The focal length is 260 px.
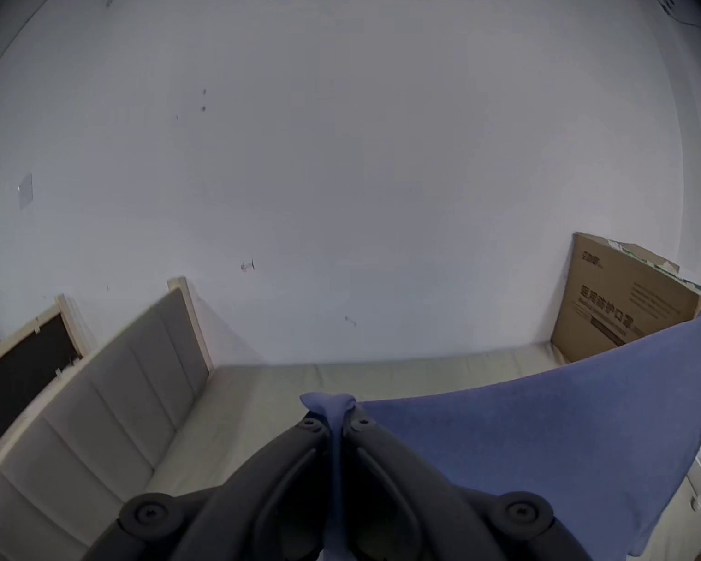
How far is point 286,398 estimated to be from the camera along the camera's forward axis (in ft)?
2.549

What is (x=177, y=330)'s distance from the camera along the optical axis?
728 millimetres

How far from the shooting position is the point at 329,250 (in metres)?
0.820

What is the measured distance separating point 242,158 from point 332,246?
39.7cm

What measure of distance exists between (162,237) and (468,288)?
1109 millimetres

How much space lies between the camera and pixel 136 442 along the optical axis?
1.414ft

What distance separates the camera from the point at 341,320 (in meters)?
0.905

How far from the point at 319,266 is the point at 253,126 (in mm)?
493

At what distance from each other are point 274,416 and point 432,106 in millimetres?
1058

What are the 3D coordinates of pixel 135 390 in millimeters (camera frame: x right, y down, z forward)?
(-557, 278, 485)

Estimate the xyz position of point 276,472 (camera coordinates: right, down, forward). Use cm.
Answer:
(-2.1, 5.4, 5.9)

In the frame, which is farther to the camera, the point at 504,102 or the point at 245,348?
the point at 245,348

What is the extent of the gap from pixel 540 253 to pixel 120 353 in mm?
1379

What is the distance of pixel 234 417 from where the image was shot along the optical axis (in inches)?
27.13

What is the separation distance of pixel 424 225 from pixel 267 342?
687 mm

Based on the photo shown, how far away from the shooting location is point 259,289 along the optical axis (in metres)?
0.855

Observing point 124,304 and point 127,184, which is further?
point 124,304

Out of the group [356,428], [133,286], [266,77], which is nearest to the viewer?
[356,428]

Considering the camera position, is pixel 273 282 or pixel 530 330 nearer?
pixel 273 282

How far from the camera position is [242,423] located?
668 millimetres

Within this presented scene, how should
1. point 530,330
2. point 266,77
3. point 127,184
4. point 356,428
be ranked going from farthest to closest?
point 530,330
point 127,184
point 266,77
point 356,428

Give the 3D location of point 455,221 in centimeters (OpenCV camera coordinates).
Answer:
(33.9, -19.3, 79.8)

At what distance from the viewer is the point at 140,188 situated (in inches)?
27.85
